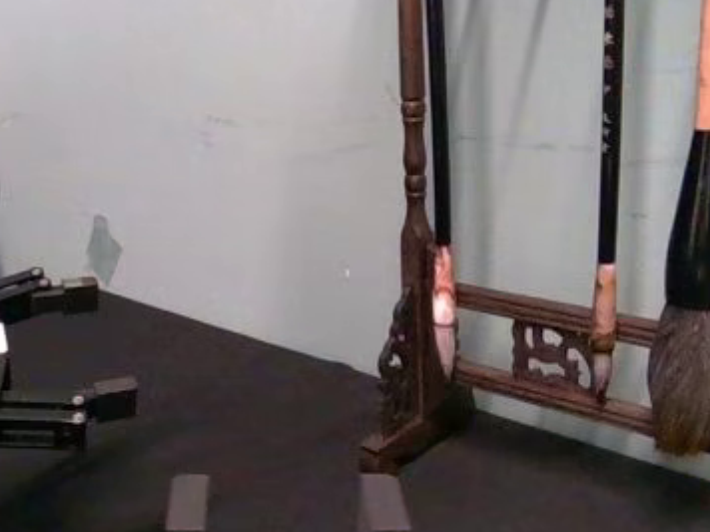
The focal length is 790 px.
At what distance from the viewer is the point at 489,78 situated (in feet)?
1.494

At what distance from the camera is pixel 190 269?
27.20 inches

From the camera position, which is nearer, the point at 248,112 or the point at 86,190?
the point at 248,112

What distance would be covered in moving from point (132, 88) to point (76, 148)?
12.3cm

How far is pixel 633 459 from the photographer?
45.7 cm

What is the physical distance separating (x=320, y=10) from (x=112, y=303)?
0.377 m

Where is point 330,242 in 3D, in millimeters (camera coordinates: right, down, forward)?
(-20, -18, 575)

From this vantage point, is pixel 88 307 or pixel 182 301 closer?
pixel 88 307

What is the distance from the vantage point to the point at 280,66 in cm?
55.9

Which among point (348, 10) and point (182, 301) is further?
point (182, 301)

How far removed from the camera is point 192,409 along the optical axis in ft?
1.759

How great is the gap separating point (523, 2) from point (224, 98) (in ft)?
0.848

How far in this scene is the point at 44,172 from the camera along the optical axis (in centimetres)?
81.0

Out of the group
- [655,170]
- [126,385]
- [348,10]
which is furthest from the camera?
[348,10]

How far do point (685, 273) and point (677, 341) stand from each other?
0.028 meters

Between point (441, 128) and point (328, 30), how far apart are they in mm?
163

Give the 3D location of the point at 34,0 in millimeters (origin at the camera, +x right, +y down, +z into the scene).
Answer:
(-313, -261, 731)

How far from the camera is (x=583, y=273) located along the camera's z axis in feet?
1.488

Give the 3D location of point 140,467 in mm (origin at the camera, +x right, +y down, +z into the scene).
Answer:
(-131, 124, 470)

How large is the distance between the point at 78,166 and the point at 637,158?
546 mm

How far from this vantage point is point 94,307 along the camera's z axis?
382 mm

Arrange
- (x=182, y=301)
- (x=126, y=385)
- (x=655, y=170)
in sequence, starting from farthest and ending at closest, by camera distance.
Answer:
(x=182, y=301) → (x=655, y=170) → (x=126, y=385)

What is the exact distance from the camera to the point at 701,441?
13.92 inches
